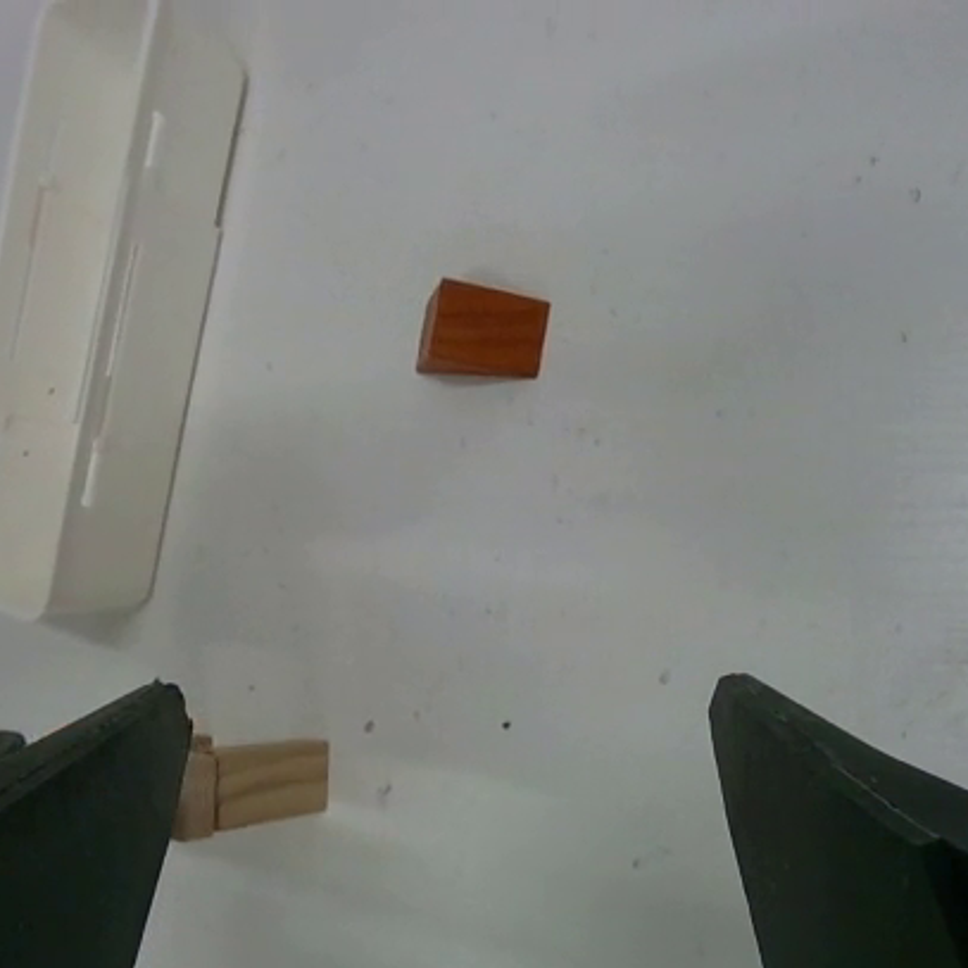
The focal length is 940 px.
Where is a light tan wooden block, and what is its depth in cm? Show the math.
Location: (277, 778)
Endpoints: (268, 742), (275, 818)
Span in the image = √((275 − 268)² + (818 − 742)²) = 76 px
Actual span ≈ 3.0 cm
Depth = focal length × actual span / span in the image = 940 × 3.0 / 76 = 37.1 cm
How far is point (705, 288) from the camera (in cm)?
31.8
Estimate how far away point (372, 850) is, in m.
0.379
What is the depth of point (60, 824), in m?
0.106
